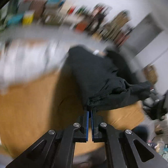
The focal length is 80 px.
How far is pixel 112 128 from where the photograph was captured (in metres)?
0.07

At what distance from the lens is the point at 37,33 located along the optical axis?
1250 mm

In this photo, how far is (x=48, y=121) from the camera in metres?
0.27

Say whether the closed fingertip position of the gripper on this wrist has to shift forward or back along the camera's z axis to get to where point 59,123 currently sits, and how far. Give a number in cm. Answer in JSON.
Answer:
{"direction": "forward", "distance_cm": 14.9}

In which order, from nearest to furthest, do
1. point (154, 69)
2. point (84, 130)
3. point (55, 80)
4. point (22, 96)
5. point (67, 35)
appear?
point (84, 130)
point (22, 96)
point (55, 80)
point (67, 35)
point (154, 69)

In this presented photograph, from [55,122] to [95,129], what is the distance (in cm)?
26.0

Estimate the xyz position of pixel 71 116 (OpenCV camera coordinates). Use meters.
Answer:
(-0.055, 0.135, 0.313)

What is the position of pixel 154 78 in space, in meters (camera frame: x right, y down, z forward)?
(2.809, -0.265, 2.226)

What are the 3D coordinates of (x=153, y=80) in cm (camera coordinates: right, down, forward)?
(276.5, -19.0, 225.5)

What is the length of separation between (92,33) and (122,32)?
1.21 m

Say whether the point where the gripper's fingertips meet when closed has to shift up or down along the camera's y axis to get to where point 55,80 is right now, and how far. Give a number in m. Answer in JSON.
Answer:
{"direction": "up", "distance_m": 0.056}

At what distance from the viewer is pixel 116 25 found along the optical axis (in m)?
2.02

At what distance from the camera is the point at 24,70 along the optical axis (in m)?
0.28

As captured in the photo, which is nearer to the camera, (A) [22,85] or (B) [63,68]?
(A) [22,85]

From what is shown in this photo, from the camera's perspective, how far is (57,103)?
31.9 cm

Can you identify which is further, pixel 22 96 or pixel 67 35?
pixel 67 35

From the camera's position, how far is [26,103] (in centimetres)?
25.7

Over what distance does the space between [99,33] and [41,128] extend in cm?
259.1

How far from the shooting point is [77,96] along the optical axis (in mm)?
372

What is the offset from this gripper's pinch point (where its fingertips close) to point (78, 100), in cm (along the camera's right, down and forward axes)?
(-3.7, 3.6, 23.5)

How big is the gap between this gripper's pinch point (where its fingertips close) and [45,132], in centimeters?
23.8

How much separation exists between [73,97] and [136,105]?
552mm

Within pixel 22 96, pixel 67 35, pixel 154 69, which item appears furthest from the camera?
pixel 154 69

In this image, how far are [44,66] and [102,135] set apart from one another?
368 millimetres

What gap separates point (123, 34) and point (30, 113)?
3.21m

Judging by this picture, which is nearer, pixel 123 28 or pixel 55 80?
pixel 55 80

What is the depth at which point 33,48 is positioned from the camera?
1.165 feet
